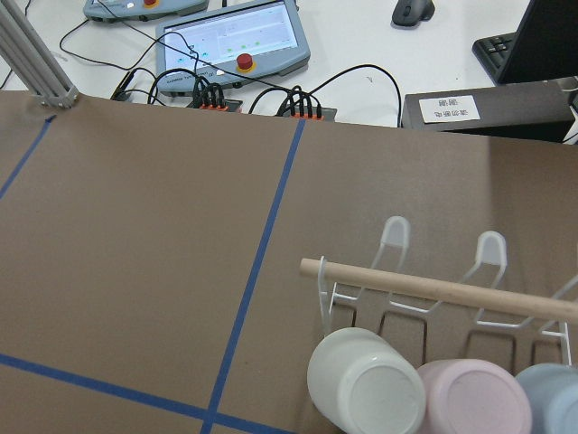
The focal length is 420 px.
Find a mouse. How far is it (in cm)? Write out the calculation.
Pixel: (410, 15)
Endpoints: (393, 13), (433, 13)
Size in pixels = 433 - 393 = 40 px
Real size ≈ 8.2 cm
Depth = focal length × real size / size in pixels = 420 × 8.2 / 40 = 86.1 cm
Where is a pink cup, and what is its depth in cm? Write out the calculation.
Pixel: (474, 397)
Endpoints: (426, 396), (526, 396)
Size in pixels = 526 - 426 = 100 px
Real size ≈ 5.7 cm
Depth = focal length × real size / size in pixels = 420 × 5.7 / 100 = 23.9 cm
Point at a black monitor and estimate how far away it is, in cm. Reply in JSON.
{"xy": [536, 53], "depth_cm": 50.7}
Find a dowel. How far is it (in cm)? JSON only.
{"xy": [515, 303], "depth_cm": 26.3}
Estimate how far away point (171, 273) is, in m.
0.499
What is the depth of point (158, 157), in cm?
59.6
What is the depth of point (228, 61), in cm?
79.6
